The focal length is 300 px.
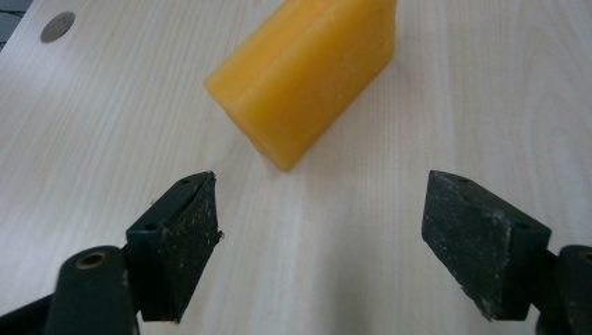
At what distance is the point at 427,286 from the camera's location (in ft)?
0.471

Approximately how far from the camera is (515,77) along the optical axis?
17.3cm

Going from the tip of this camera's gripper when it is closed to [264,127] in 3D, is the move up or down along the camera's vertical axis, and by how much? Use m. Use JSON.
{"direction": "up", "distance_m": 0.027}

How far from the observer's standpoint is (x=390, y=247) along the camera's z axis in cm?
15.5

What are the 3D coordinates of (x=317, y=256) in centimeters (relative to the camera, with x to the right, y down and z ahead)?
(1.1, 4.7, 16.3)

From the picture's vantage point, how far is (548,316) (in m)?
0.063

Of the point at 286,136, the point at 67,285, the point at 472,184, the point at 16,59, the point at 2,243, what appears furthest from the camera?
the point at 16,59

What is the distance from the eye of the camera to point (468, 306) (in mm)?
136

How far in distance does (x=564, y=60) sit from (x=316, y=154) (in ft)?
0.489

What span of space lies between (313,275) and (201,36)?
0.227 m

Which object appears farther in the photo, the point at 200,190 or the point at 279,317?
the point at 279,317

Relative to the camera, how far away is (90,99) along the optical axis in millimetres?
279

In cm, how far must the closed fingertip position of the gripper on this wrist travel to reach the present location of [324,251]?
6.2

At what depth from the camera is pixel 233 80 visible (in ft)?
0.464

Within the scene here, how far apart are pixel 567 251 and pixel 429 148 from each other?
0.369 feet

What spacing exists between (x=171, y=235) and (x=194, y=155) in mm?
155

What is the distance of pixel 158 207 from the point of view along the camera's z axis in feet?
0.250

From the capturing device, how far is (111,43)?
12.16 inches

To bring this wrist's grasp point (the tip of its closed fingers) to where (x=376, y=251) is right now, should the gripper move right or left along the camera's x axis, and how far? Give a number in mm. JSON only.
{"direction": "right", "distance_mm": 32}

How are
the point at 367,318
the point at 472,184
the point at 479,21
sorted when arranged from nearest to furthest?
the point at 472,184
the point at 367,318
the point at 479,21

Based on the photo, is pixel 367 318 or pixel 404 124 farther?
pixel 404 124

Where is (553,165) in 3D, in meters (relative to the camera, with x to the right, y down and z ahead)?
(0.128, -0.001, 0.149)

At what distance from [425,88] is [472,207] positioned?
130mm

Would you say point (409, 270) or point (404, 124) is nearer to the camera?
point (409, 270)

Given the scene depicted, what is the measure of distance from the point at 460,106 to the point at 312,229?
111 millimetres

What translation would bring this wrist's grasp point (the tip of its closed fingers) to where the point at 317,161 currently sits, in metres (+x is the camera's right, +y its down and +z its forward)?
(0.004, -0.011, 0.073)

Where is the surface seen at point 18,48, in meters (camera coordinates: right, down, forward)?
(-0.333, -0.144, 0.362)
